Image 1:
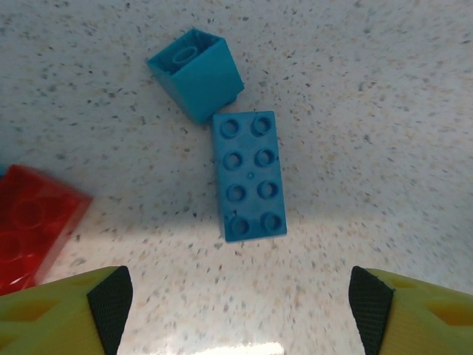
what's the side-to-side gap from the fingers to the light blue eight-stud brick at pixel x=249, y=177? Right 4 mm
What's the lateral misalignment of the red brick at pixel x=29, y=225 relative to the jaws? Left 91 mm
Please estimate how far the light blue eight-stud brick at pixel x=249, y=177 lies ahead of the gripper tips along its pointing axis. 59 mm
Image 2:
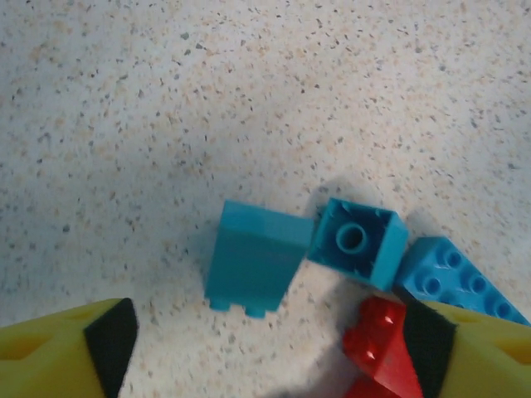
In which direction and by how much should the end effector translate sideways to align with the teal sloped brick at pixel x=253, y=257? Left 6 mm
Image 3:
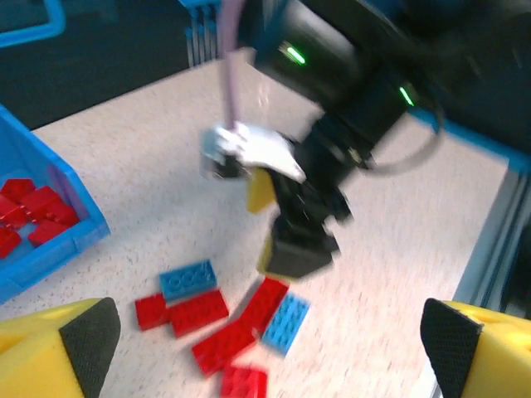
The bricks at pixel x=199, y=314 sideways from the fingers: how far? Left 79 mm
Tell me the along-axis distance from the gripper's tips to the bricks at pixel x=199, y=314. 195 mm
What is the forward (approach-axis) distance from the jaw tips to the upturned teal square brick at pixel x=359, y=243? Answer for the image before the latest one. 51 mm
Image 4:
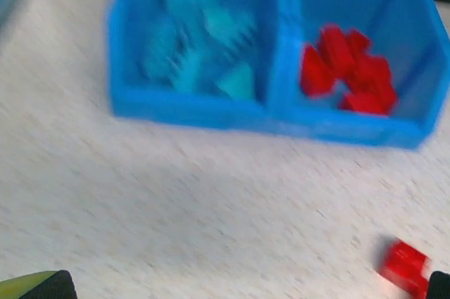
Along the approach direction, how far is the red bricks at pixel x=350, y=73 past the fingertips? 363 mm
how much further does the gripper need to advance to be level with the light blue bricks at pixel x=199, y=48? 359 mm
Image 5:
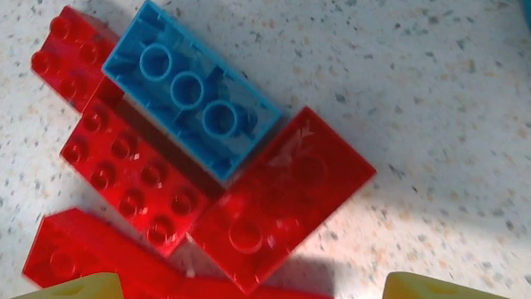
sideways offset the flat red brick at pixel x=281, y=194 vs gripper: Right 10 mm
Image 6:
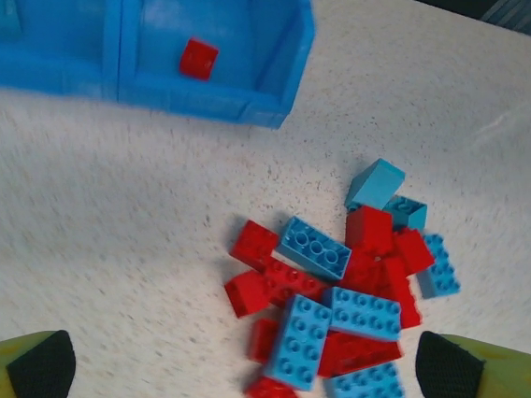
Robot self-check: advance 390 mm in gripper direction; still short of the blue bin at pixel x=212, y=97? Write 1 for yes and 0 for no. 0
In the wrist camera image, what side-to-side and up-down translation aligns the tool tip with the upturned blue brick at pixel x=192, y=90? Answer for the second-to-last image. Left 22 mm, up 38 mm
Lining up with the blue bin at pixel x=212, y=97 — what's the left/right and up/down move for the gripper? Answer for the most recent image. Left 30 mm, up 23 mm
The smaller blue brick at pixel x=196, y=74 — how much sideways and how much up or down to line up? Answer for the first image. Left 21 mm, up 55 mm
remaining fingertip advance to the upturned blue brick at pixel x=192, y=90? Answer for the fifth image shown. 61 mm
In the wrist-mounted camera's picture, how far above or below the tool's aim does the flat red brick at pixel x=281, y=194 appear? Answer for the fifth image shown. Up 9 mm
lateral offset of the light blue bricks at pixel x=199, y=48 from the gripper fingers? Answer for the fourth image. Left 61 mm
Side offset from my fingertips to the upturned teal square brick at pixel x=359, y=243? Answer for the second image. Right 39 mm
